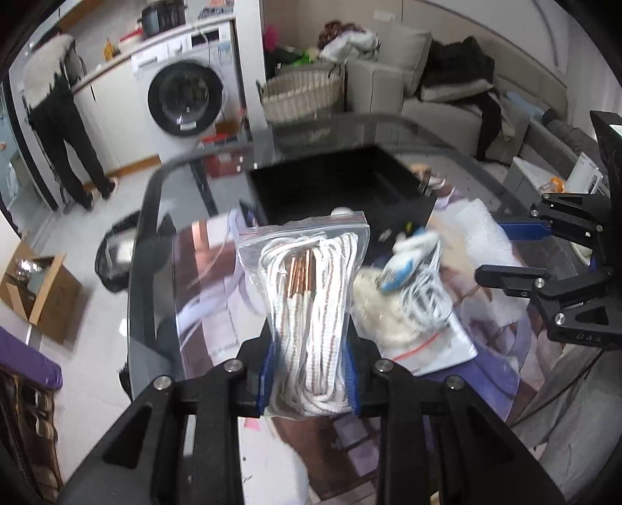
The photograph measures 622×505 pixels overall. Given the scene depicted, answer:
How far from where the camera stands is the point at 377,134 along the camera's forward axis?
48.9 cm

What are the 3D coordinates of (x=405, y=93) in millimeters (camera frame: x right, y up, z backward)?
(513, 887, -981)

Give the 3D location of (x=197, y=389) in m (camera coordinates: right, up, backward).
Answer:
(-0.039, -0.046, -0.068)

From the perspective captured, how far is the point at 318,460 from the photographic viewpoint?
135 millimetres

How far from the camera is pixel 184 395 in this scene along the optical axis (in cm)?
6.4

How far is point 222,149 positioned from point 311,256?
47.8 centimetres

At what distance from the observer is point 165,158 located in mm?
1203

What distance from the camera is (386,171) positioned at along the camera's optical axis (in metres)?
0.28

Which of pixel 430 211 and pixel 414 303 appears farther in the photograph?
pixel 430 211

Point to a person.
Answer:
[58,116]

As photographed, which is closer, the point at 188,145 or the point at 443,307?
the point at 443,307

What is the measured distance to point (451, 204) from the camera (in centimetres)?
30.9

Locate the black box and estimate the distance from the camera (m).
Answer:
(342,186), 0.300 m

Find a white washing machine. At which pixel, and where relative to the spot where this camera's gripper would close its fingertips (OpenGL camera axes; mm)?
(186, 93), offset (-668, 933, -808)

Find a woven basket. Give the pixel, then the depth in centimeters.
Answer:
(301, 95), 88.6 centimeters

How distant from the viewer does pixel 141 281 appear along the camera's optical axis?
0.24 meters

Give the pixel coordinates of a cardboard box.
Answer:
(42, 291)

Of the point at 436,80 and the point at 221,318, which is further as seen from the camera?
the point at 436,80

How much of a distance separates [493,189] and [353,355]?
0.48m

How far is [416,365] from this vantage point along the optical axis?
0.17 m

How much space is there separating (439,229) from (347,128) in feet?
1.20

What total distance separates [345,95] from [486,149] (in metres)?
1.01
